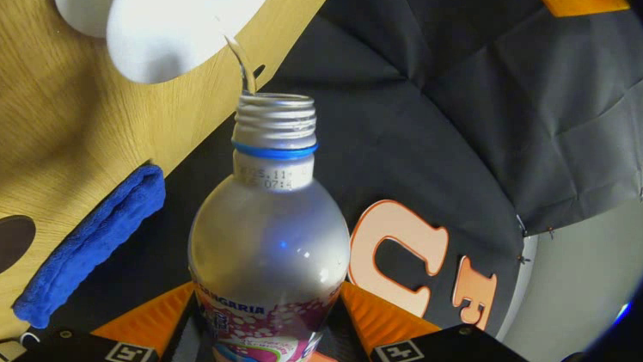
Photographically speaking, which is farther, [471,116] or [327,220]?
[471,116]

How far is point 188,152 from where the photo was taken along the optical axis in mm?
483

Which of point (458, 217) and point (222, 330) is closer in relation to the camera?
point (222, 330)

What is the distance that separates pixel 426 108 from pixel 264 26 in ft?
1.874

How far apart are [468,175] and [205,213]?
877 millimetres

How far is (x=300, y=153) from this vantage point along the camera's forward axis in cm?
8.3

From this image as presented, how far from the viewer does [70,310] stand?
28.2 cm

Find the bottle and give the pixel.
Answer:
[268,255]

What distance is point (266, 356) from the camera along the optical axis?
3.92 inches

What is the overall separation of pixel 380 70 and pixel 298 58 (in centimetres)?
23.1

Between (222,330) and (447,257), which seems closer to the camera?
(222,330)

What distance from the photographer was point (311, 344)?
0.368 feet

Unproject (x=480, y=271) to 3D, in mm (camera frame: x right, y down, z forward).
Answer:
(569, 355, 787)

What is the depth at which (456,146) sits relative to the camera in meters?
0.782

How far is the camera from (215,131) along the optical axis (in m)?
0.532

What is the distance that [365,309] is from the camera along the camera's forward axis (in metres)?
0.109

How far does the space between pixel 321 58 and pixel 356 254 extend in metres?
0.547

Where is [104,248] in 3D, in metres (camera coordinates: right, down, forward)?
(-0.291, 0.118, 0.283)
